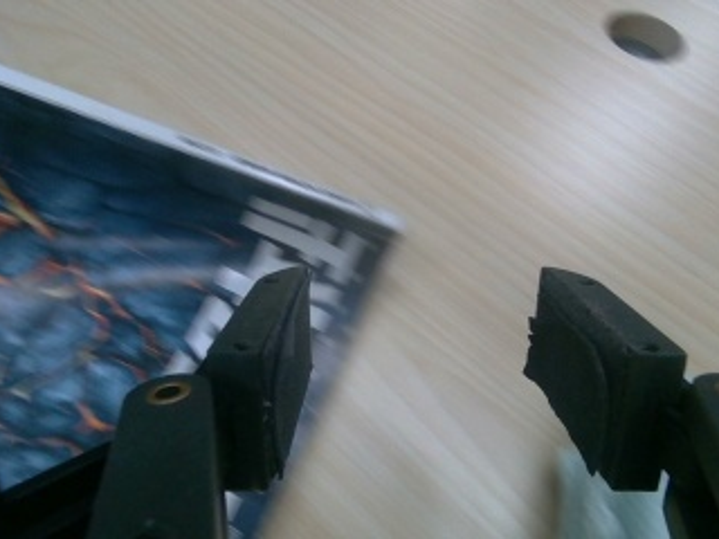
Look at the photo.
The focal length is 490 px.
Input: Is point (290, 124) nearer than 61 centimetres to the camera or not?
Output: yes
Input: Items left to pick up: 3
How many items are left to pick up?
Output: 3 items
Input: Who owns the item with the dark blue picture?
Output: I can't tell who owns it from a photo.
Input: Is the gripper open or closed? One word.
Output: Open
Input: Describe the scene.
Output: Two black gripper fingers reach over a light wood-grain surface with a round hole near the top right. On the left is a flat item with a dark blue and orange picture and large pale lettering. Something pale is partly visible at the bottom right, and the image is somewhat blurry.
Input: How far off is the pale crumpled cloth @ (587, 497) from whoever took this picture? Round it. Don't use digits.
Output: sixteen centimetres
